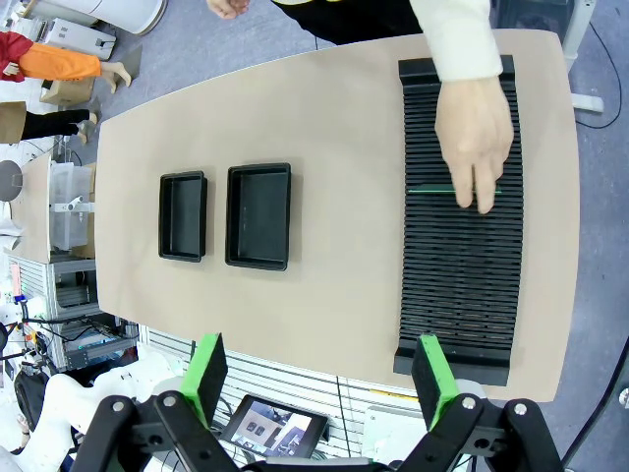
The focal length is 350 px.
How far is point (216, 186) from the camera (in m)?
0.711
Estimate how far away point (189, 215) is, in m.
0.750
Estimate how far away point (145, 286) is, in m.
0.841
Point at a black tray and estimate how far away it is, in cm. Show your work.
Location: (258, 189)
Endpoints: (256, 267), (259, 164)
Size in pixels = √((259 − 256)² + (267 − 164)²) = 103 px
Real size ≈ 18.9 cm
Distance from the camera = focal length × real size / size in pixels = 350 × 18.9 / 103 = 64.2 cm
